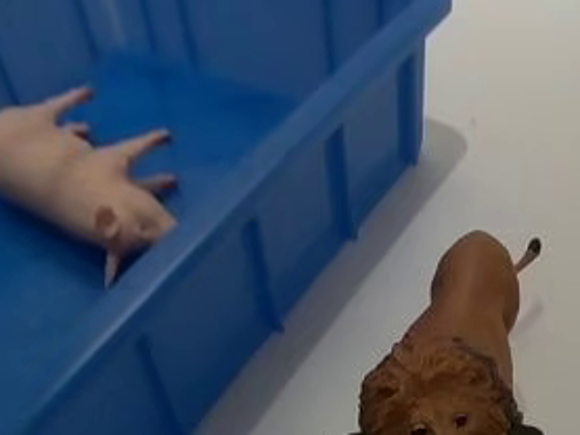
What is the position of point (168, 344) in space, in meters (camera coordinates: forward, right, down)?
(0.212, -0.030, 0.032)

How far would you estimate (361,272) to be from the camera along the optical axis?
0.283 meters

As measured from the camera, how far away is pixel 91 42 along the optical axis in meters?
0.381

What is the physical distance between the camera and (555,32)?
37.9 centimetres

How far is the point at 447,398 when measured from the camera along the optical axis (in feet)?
0.521

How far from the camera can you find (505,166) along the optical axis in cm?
31.4

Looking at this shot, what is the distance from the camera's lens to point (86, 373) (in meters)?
0.180

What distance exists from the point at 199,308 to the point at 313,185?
5.6 cm

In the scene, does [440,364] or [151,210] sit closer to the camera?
[440,364]

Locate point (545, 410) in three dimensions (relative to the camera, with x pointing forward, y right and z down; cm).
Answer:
(23.4, 7.5, 5.7)

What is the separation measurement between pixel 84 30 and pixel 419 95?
15.9cm

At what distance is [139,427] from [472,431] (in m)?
0.095

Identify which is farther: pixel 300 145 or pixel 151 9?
pixel 151 9

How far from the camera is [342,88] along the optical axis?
239 mm

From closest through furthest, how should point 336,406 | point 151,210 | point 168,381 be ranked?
point 168,381 < point 336,406 < point 151,210

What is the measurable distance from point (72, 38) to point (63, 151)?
0.099m

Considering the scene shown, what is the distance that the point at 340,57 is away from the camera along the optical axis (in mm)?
322

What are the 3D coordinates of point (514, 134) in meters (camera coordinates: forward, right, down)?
(0.328, 0.091, -0.034)

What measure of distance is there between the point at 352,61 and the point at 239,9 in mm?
105

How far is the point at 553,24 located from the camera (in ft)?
1.265

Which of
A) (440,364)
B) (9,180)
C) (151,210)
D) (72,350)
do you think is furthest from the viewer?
(9,180)

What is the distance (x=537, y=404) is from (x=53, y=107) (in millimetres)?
201

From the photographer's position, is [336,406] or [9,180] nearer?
[336,406]
